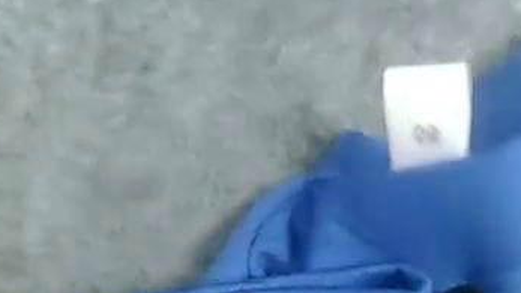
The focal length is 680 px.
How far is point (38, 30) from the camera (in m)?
0.12
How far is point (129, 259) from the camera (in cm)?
13.8
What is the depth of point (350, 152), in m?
0.14
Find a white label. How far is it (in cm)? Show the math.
Pixel: (424, 113)
Edge pixels: (426, 66), (432, 163)
Size in pixels = sqrt((432 - 426)^2 + (163 - 66)^2) = 97 px
True size ≈ 1.9 cm
Depth = focal length * true size / size in pixels = 680 * 1.9 / 97 = 13.3 cm
